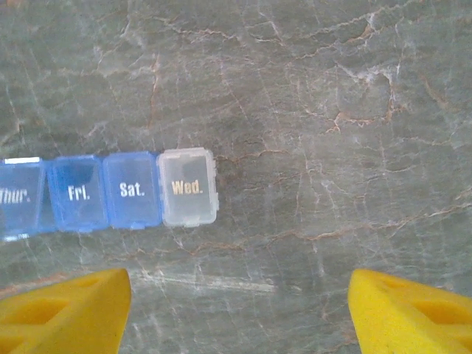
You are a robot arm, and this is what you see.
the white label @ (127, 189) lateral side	left
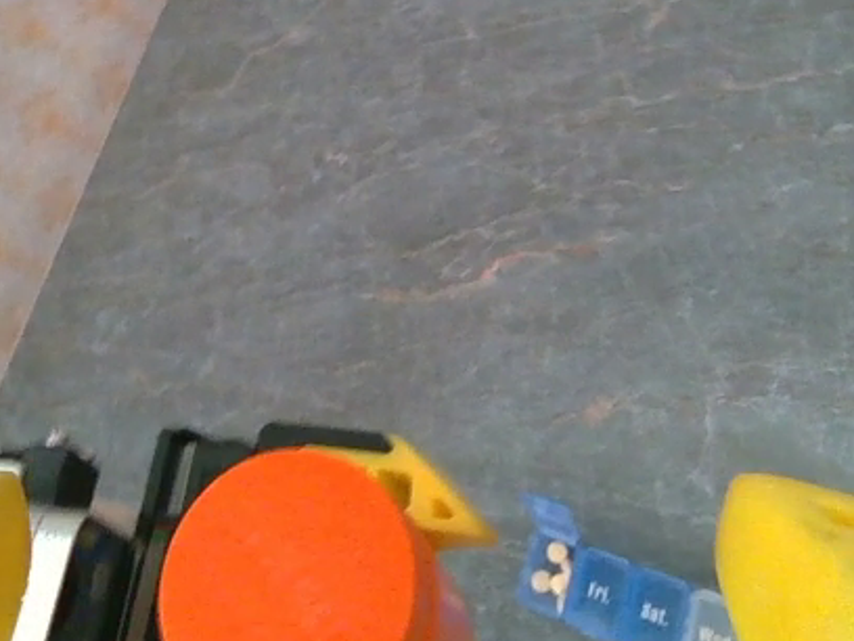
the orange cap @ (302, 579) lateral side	left
